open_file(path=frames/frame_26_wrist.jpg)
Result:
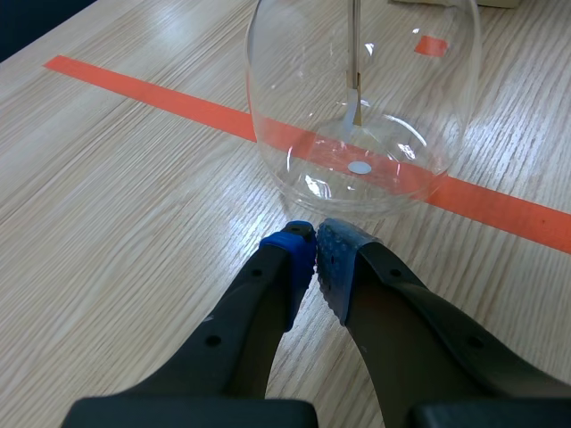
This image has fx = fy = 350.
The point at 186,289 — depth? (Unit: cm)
16.5 centimeters
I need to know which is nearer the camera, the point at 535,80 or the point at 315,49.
the point at 535,80
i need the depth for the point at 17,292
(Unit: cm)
18.3 centimeters
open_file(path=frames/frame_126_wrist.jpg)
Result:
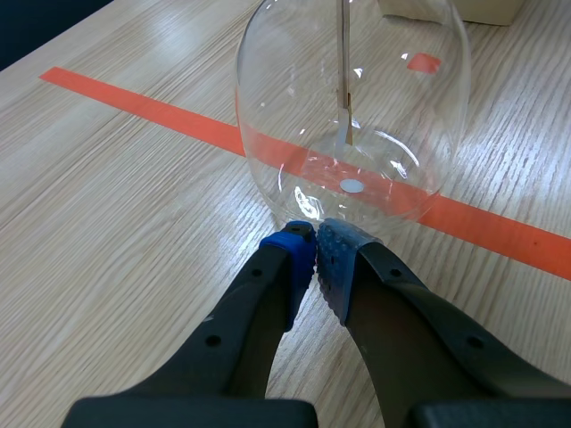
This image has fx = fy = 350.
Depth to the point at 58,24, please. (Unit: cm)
41.1 centimeters
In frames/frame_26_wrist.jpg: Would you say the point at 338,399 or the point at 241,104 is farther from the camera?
the point at 241,104
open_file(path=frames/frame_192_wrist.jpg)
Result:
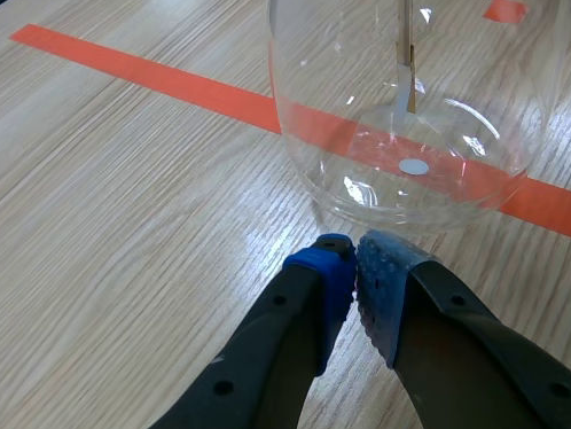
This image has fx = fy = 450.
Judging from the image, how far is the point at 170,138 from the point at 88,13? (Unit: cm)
18.3 centimeters
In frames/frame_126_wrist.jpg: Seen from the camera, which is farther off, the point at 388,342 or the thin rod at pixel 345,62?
the thin rod at pixel 345,62
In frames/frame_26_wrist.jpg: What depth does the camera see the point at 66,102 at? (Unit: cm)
28.5 centimeters
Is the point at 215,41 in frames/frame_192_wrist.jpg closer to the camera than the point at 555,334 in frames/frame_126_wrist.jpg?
no
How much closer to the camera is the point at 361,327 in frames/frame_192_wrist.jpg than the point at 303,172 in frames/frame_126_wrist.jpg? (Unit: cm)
4.8 centimeters
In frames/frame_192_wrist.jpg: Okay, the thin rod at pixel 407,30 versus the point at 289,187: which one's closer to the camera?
the thin rod at pixel 407,30
